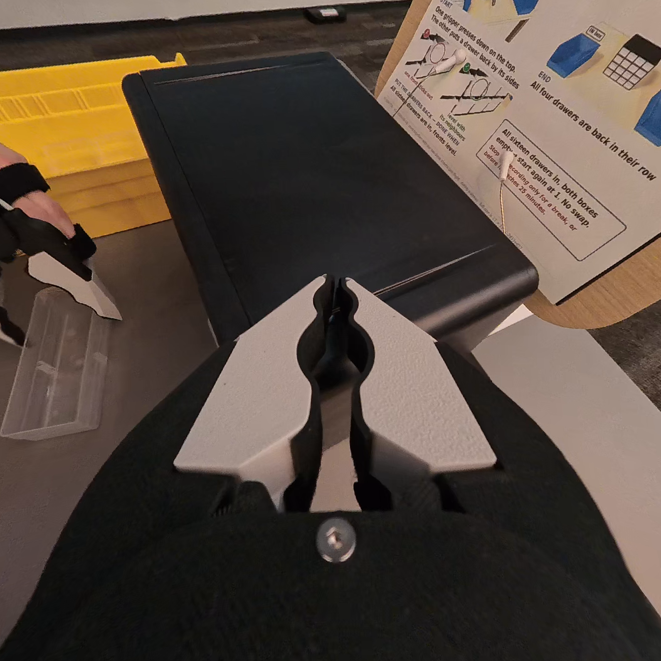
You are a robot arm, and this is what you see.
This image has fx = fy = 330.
Depth to the point at [294, 229], please. Give it in cm. Reply in plain English. About 17.1 cm from the camera.
Determine whether the point at [622, 524] or the point at [616, 343] is closer to the camera. Reply in plain English. The point at [622, 524] is nearer.
Answer this for the image: the point at [201, 470] closer to the camera than the point at [178, 308]? Reply YES or NO. YES
